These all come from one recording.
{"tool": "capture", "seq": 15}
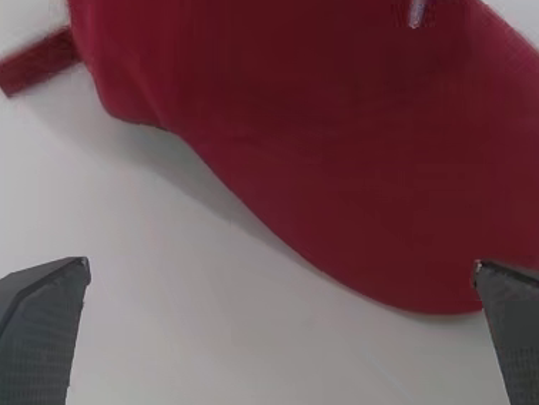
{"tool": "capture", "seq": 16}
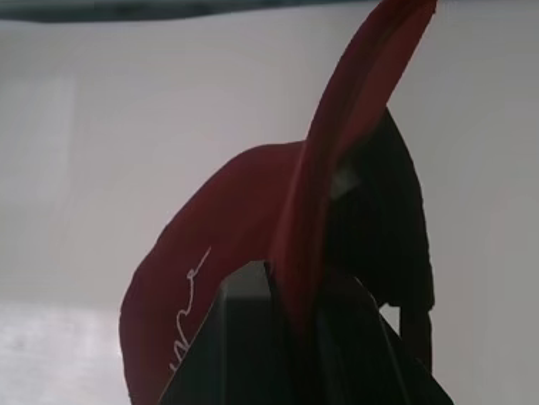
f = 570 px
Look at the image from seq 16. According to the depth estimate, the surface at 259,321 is 7 cm from the camera.
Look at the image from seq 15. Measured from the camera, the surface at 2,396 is 6 cm away.
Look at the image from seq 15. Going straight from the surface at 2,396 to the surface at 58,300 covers 2 cm.
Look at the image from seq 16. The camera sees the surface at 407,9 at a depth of 9 cm.
